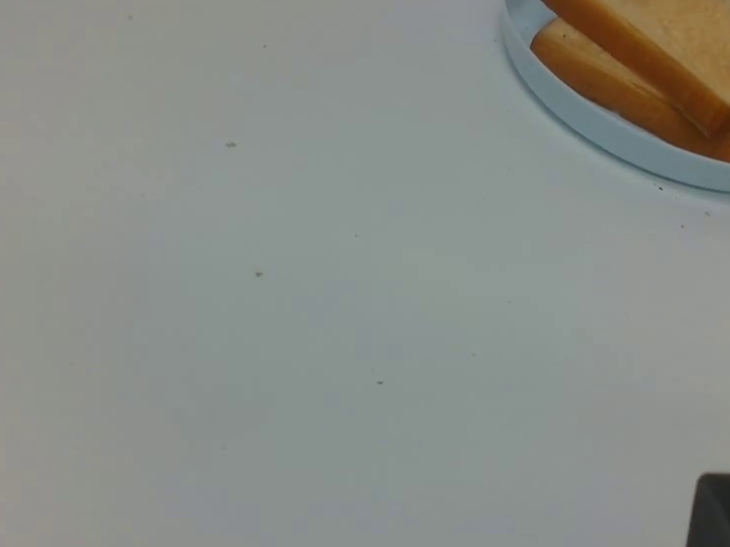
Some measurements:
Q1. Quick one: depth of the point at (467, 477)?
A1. 25.7 cm.

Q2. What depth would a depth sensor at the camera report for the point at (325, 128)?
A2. 36.2 cm.

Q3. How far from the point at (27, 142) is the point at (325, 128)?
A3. 11.0 cm.

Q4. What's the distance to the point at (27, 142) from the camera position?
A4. 31.6 cm.

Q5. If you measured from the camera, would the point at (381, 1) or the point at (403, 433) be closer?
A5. The point at (403, 433).

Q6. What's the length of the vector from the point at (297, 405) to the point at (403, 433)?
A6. 3.2 cm.

